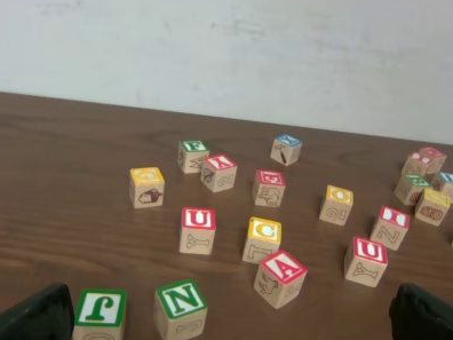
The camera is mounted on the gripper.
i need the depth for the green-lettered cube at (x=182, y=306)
10.1 in
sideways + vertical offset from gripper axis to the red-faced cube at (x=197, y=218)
1.1 in to the left, then 4.5 in down
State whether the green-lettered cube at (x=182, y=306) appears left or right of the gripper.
Left
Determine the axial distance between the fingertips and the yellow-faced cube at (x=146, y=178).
10.6 in
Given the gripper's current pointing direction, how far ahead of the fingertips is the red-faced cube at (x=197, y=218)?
8.6 in
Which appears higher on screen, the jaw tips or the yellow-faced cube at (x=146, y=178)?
The yellow-faced cube at (x=146, y=178)
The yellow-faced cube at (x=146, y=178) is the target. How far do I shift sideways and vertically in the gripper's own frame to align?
3.3 in to the left, then 4.0 in down
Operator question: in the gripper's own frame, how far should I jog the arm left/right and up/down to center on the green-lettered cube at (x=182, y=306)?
1.3 in to the left, then 4.9 in down
